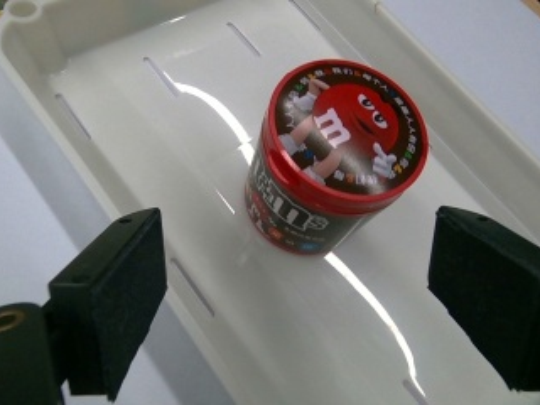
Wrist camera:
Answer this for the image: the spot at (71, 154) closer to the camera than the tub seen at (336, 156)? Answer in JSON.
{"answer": false}
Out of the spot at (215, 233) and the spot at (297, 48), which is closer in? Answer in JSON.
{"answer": "spot at (215, 233)"}
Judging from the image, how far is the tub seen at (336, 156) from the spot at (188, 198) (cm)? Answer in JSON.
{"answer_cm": 9.5}
